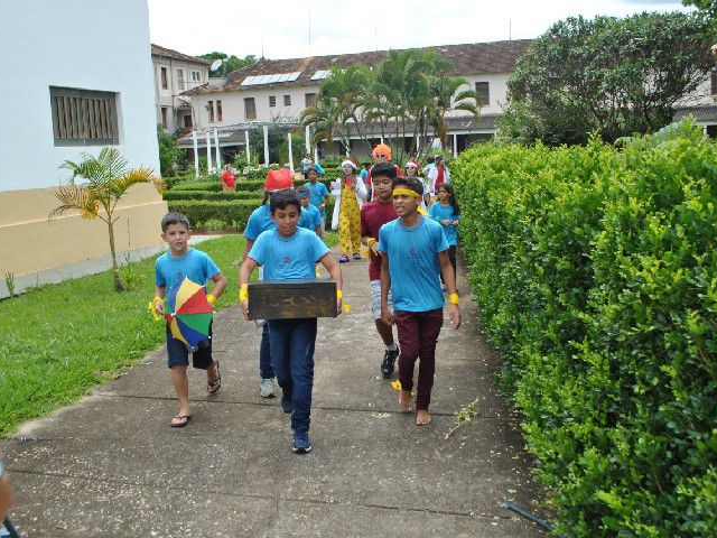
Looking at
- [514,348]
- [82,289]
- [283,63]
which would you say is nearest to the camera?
[514,348]

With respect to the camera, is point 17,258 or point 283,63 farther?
point 283,63

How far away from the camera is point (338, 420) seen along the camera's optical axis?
532 cm

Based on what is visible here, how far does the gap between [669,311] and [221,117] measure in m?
56.2

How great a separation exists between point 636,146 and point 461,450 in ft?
7.05

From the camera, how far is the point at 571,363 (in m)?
3.77

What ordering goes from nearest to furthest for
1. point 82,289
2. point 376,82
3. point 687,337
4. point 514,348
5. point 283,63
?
point 687,337 < point 514,348 < point 82,289 < point 376,82 < point 283,63

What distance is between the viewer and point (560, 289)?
3824 mm

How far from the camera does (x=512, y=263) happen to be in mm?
5125

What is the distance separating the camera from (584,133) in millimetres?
21375

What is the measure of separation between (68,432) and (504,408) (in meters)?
3.13

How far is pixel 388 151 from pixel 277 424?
5773 mm

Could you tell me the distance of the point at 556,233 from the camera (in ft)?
12.8

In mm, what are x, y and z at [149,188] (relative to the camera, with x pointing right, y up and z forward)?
(-4272, 1638, 15156)

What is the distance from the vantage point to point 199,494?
422 cm

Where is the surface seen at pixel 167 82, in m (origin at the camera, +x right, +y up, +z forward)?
(-15.01, 14.66, 58.25)

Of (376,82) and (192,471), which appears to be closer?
(192,471)

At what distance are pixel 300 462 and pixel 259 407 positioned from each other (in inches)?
43.7

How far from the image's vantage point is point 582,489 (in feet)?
9.90

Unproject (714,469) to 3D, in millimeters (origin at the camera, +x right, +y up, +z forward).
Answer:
(1025, -576, 2137)

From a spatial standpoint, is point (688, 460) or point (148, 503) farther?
point (148, 503)

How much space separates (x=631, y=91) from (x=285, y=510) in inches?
758

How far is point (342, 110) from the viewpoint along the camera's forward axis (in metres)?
33.7
